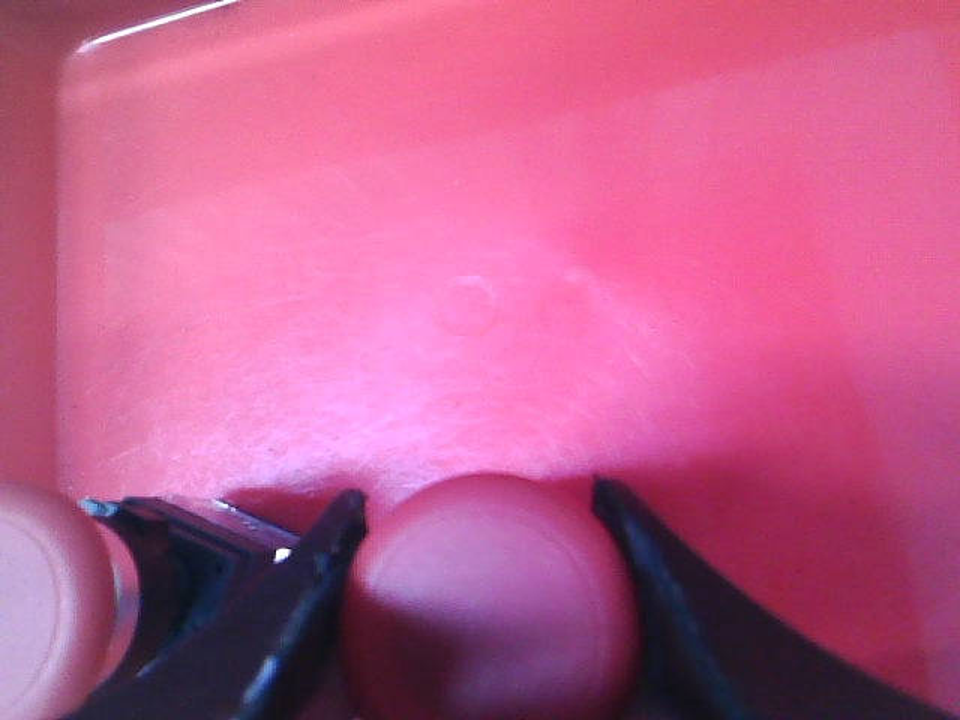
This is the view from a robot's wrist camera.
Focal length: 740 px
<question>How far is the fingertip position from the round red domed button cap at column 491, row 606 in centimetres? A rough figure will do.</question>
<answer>3</answer>
